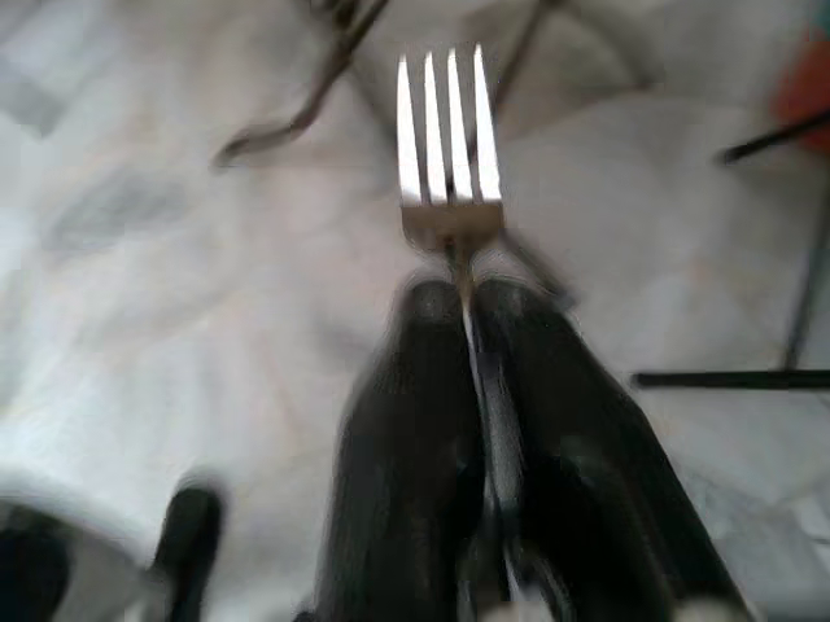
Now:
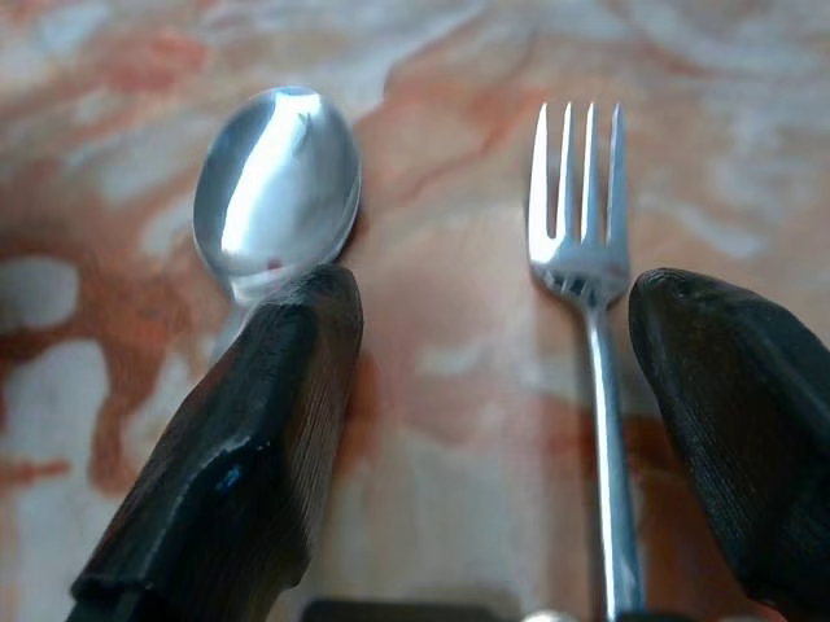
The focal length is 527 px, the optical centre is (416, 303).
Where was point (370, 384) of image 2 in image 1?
out of view
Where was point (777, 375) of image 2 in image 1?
on the gripper
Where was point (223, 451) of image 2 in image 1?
on the gripper
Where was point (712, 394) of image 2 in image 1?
on the gripper
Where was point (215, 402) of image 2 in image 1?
on the gripper
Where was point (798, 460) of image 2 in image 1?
on the gripper
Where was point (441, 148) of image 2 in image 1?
out of view
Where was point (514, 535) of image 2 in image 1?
out of view
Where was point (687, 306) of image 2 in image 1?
on the gripper
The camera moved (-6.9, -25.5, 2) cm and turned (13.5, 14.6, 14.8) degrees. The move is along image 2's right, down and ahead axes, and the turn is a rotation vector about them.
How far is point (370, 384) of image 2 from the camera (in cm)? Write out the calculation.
In image 1: out of view, so can't triangulate
Depth by eye: about 10.4 cm
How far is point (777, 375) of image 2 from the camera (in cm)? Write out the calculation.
In image 1: it moves with the camera, so can't triangulate
Depth by eye: about 6.1 cm
